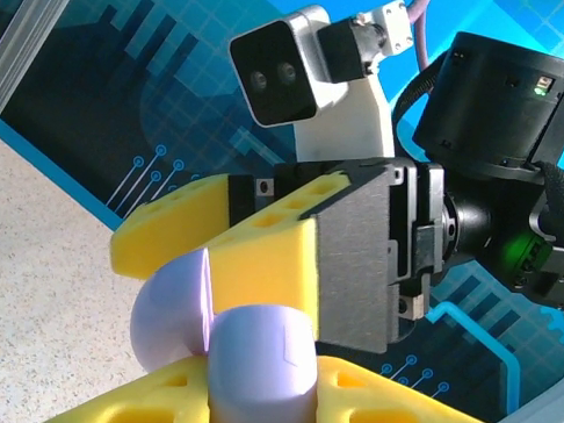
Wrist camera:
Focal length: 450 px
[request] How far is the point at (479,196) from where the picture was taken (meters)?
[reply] Approximately 0.248 m.
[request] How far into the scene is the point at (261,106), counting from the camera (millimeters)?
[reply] Estimated at 200 mm.
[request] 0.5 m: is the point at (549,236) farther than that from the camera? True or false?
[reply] False.
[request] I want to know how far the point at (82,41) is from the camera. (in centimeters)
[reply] I'd estimate 68.8 cm.
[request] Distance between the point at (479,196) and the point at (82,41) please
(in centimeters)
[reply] Straight line: 65.8 cm.
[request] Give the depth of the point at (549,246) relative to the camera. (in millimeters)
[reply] About 235 mm.
